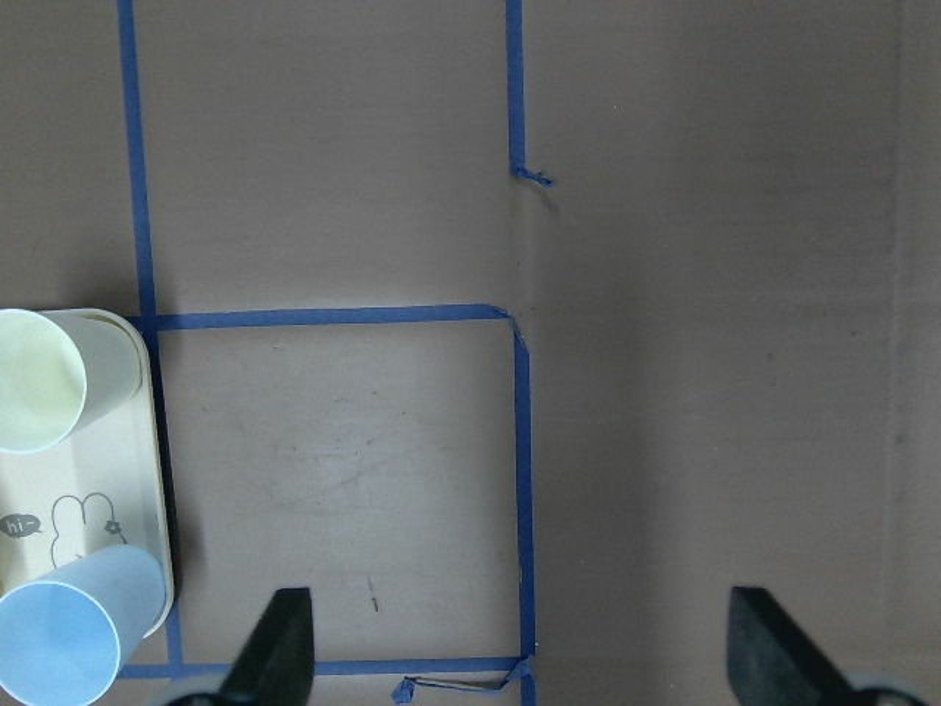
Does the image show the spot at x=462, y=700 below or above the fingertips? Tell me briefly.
In the image, the spot at x=462, y=700 is below the fingertips.

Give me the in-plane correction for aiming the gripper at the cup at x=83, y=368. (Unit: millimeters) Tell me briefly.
Approximately 228 millimetres to the left and 26 millimetres up.

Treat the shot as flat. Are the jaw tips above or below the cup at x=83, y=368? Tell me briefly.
The jaw tips appear below the cup at x=83, y=368 in the shot.

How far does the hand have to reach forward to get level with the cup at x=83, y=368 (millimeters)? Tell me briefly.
Approx. 215 millimetres.

